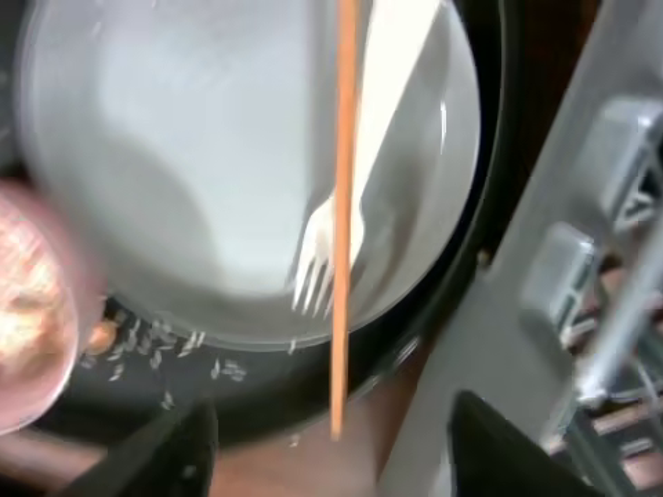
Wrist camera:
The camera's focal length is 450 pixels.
The spot at x=343, y=456 — depth in centimeters? No need to be exact.
26 cm
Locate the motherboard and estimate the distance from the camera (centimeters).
not in this picture
